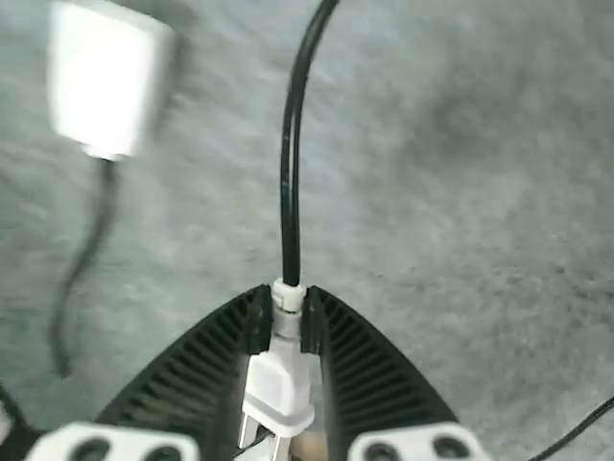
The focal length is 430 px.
Operator: Camera-to-point at x=249, y=143 range?
Robot: 18.6 cm
Operator: Distance of the point at x=549, y=342 from the lens?
Robot: 21.7 cm
Operator: Camera-to-point at x=578, y=19 range?
Robot: 15.9 cm
Operator: Which is at less depth: the point at x=154, y=330 or the point at x=170, y=33?
Robot: The point at x=170, y=33
Operator: what is distance between the point at x=549, y=342 and the point at x=391, y=322
Robot: 7.9 cm
Operator: Estimate the camera's range to the point at x=391, y=322.
Robot: 21.5 cm
Operator: Is the point at x=427, y=390 less than 20 cm from the camera? (yes/no)
Robot: Yes
